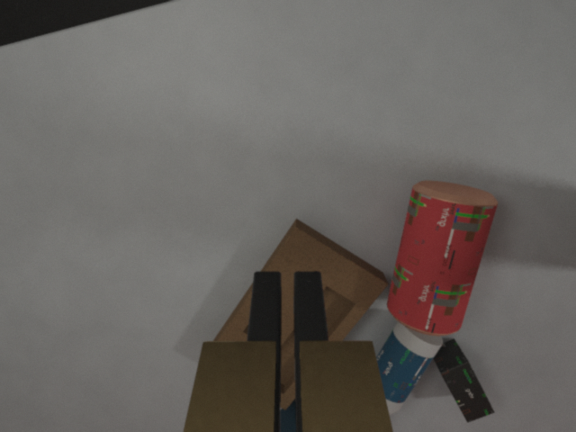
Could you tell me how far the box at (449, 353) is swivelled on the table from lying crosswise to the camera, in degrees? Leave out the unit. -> 60
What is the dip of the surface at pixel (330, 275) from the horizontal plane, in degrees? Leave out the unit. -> 0
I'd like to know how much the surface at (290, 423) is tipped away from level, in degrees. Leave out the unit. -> 90
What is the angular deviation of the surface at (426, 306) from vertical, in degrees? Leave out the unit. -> 68
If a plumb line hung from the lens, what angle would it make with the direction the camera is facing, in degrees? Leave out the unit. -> 18
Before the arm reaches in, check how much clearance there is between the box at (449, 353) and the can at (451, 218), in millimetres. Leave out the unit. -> 46
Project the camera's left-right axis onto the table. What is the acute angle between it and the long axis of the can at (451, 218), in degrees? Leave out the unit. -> 84
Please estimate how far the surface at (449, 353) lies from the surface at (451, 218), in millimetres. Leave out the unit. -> 168
